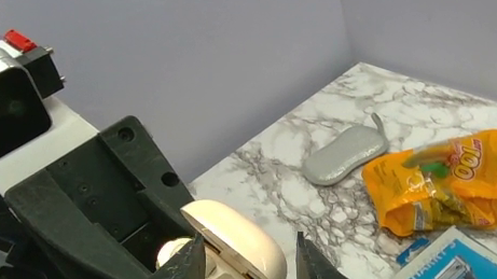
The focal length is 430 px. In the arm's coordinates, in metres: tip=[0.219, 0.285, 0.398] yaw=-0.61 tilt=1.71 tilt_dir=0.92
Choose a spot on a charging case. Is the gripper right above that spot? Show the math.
Charging case: pixel (246, 262)
Spot straight below the gripper: (249, 250)
Offset right in the image ≈ -0.001 m
Offset up in the image ≈ -0.003 m
Image right, in the arm's axes = (cos(yaw), sin(yaw)) = (cos(-0.61), sin(-0.61)) = (0.820, -0.573)
Image up, in the arm's axes = (-sin(yaw), cos(yaw)) = (0.573, 0.820)
Move = offset right × image right + offset up × image up = -0.001 × (0.820, -0.573) + (-0.003) × (0.573, 0.820) = (-0.003, -0.002) m
Goal = tip + move = (0.219, 0.285) + (-0.003, -0.002) = (0.216, 0.283) m
Length of the move = √((-0.003)² + (-0.002)²) = 0.004 m
Lined up (within 0.02 m)? 0.004 < 0.02, so yes
